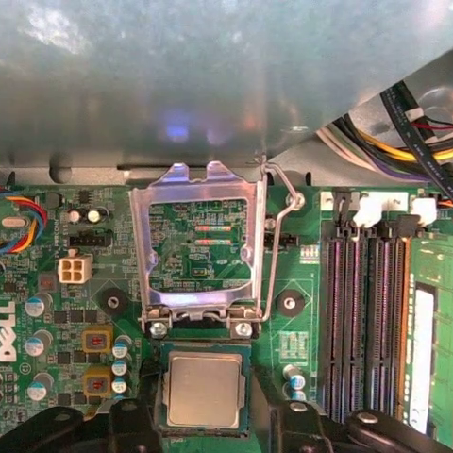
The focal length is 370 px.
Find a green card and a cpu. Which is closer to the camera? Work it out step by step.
Green card: at (436, 331), depth ≈ 13.2 cm
Cpu: at (206, 389), depth ≈ 15.3 cm
Depths: 13.2 < 15.3
Closer to the camera: green card
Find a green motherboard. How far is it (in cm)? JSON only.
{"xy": [22, 301], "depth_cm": 16.1}
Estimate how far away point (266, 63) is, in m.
0.05
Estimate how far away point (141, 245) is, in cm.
13.9
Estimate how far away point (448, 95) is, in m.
0.17
